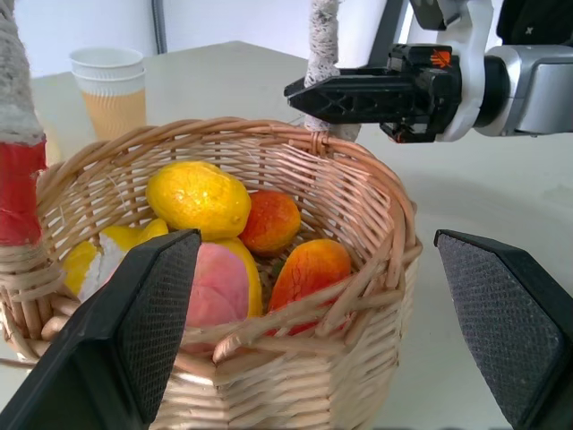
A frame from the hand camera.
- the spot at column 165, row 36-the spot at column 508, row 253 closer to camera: the spot at column 508, row 253
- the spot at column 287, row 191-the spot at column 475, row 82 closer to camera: the spot at column 475, row 82
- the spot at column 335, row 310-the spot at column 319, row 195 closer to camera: the spot at column 335, row 310
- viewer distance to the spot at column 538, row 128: 21.3 cm
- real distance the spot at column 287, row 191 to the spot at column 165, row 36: 86.2 cm
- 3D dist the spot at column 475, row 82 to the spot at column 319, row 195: 11.9 cm
